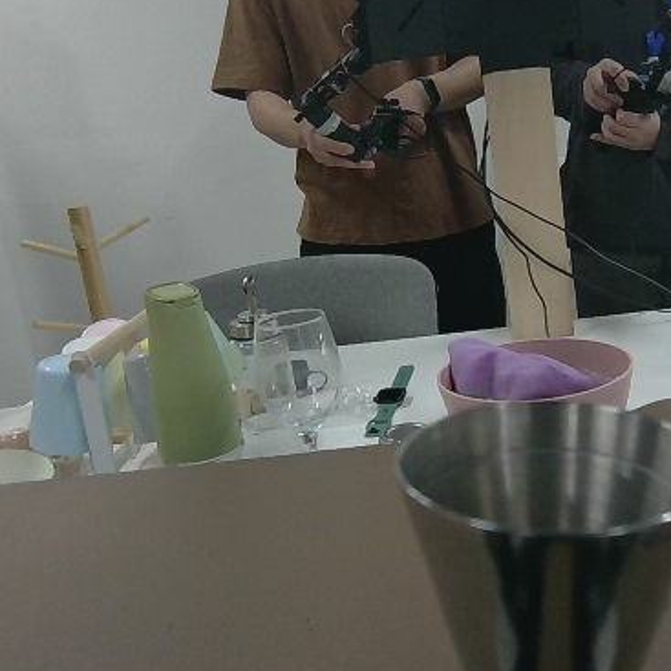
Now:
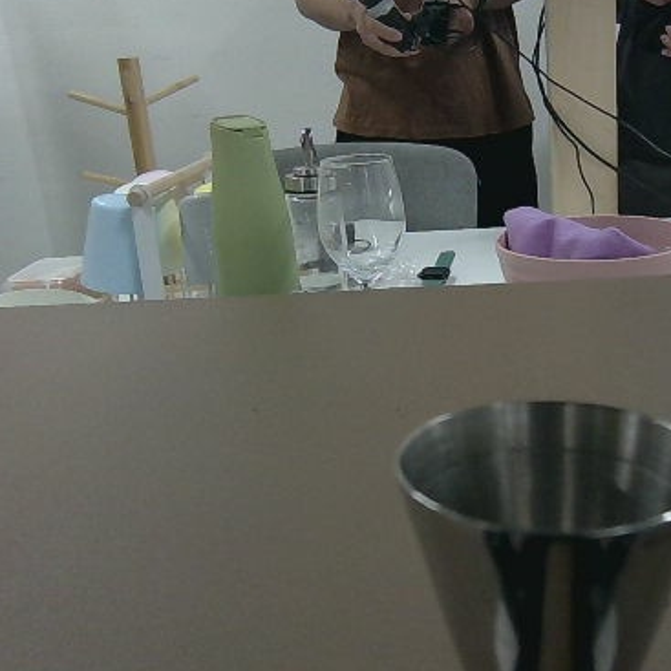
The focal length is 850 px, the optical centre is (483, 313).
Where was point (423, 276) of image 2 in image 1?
[378, 400]
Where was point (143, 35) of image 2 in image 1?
[112, 145]
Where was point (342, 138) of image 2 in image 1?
[306, 247]
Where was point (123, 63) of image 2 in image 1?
[73, 213]
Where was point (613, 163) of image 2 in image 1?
[566, 269]
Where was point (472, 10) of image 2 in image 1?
[424, 115]
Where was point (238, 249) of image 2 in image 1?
[177, 415]
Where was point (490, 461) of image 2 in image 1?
moved
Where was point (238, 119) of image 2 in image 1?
[171, 288]
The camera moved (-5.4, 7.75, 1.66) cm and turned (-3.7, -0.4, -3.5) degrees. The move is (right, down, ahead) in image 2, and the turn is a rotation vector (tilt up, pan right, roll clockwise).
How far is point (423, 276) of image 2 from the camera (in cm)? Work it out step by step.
Same point in image 1: (378, 400)
Lens distortion: small
Corrected for the turn = (378, 400) rotated by (3.7, 0.4, 3.5) degrees = (381, 338)
Parallax in y = 338 − 276 = 62 px
Pixels from centre = 338 − 313 = 25 px
Depth = (focal length × move down − pixels from centre × move ahead) / parallax = (850 × 7.75 − 25 × 1.66) / 62 = (6587.5 − 41.5) / 62 = 6546 / 62 = 105.6 cm
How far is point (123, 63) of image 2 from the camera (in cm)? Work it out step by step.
Same point in image 1: (73, 213)
Lens distortion: small
Corrected for the turn = (73, 213) rotated by (3.7, 0.4, 3.5) degrees = (85, 132)
Parallax in y = 132 − 63 = 69 px
Pixels from centre = 132 − 313 = -181 px
Depth = (focal length × move down − pixels from centre × move ahead) / parallax = (850 × 7.75 − (-181) × 1.66) / 69 = (6587.5 − (-300.46)) / 69 = 6887.96 / 69 = 99.8 cm
